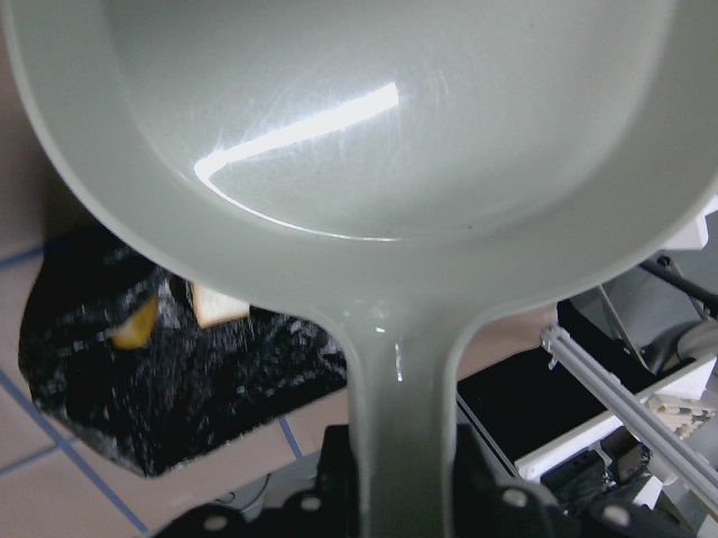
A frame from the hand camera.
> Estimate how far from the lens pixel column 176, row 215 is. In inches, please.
6.6 in
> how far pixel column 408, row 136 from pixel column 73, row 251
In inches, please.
15.0 in
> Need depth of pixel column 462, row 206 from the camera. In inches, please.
7.9 in
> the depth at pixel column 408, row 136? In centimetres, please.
20.0 cm
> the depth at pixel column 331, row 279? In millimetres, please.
169 mm
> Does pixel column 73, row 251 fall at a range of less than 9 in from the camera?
no
